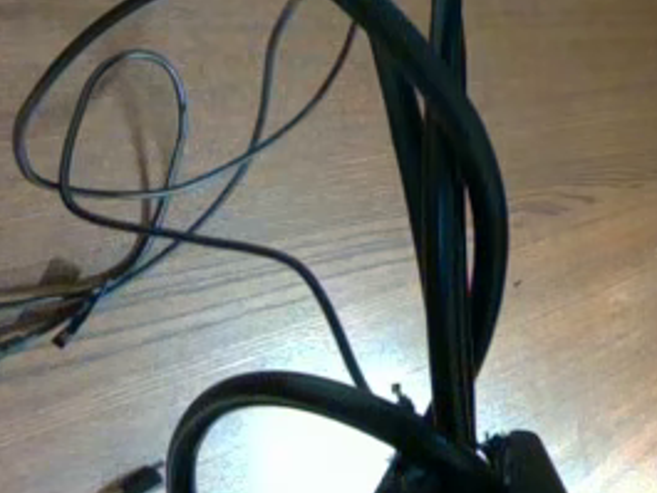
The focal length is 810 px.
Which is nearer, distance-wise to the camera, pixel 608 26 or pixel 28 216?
pixel 28 216

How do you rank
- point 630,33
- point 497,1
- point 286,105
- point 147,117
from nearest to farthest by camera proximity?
point 147,117 < point 286,105 < point 497,1 < point 630,33

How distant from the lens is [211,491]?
1.445 feet

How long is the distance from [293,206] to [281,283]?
4.3 cm

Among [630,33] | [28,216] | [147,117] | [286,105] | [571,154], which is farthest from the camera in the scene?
[630,33]

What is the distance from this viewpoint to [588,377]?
2.099 ft

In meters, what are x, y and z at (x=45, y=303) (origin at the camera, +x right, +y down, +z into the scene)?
(-0.121, 0.024, 0.389)

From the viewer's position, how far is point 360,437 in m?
0.500

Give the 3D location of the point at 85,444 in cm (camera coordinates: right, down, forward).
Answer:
(-10.7, 9.0, 40.3)

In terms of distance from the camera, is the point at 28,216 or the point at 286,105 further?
the point at 286,105

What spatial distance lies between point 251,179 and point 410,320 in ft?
0.474

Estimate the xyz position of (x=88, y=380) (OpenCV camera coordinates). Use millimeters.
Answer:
(-107, 60, 402)

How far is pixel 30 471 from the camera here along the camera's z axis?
0.390 meters

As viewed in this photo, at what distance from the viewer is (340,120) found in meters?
0.480

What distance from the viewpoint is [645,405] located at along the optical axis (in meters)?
0.695

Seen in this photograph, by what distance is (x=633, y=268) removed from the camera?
0.677m

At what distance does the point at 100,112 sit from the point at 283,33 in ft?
0.368

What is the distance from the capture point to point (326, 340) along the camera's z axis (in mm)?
481

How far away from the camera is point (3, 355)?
380mm

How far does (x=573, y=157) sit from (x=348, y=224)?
23.1 cm

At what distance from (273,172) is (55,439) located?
0.167 m

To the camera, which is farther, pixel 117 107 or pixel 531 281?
pixel 531 281

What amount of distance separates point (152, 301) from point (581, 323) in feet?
1.182
